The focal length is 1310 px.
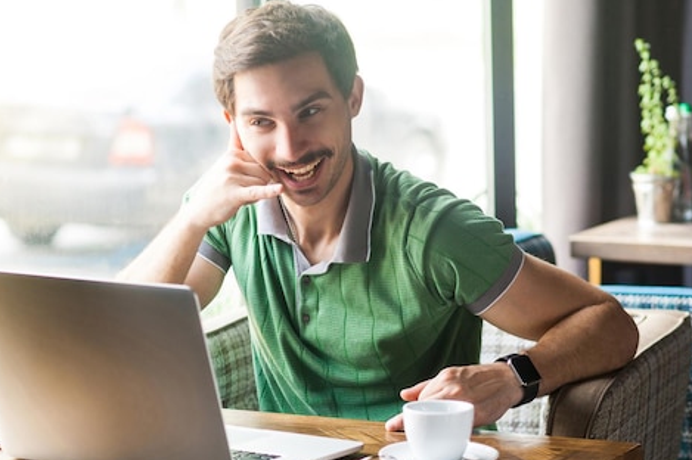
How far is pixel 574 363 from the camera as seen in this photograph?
2.02 m

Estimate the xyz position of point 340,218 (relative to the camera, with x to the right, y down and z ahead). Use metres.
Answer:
(-0.01, -0.02, 2.16)

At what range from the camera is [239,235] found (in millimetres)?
2260

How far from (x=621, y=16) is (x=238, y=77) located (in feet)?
8.68

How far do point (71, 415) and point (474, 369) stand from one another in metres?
0.56

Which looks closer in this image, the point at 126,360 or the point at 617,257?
the point at 126,360

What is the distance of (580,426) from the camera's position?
199cm

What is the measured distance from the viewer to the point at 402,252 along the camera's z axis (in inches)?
82.8

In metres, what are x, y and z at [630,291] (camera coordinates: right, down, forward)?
(0.61, 0.13, 2.80)

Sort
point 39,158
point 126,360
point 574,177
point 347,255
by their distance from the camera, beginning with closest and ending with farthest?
point 126,360, point 347,255, point 39,158, point 574,177

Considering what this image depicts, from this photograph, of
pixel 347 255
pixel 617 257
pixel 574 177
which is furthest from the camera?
pixel 574 177

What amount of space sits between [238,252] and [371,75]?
1.64 metres

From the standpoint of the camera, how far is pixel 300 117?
211cm

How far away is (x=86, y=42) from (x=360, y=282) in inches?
34.7

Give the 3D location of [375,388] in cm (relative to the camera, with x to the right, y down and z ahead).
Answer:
(5, 26, 214)

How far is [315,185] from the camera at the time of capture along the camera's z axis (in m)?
2.13

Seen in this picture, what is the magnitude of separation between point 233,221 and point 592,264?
1.72 m

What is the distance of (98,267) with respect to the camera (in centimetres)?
267

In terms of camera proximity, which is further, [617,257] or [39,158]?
[617,257]

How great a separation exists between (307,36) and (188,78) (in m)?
0.88

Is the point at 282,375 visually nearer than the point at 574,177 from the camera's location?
Yes

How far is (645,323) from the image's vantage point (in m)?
2.40

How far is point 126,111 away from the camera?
9.00ft
